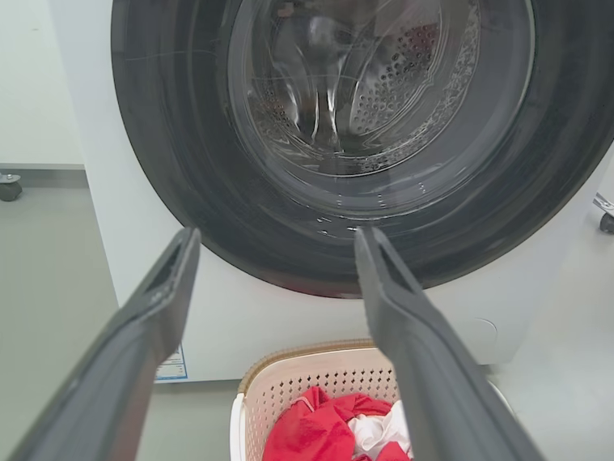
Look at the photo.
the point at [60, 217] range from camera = 922 mm
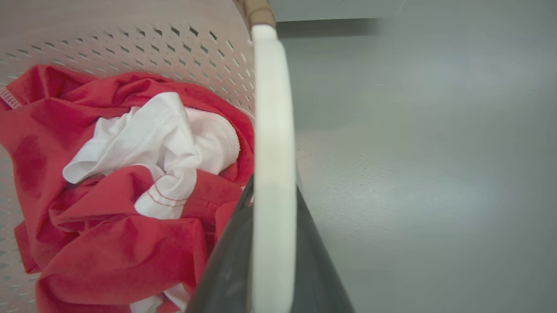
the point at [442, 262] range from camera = 198 mm
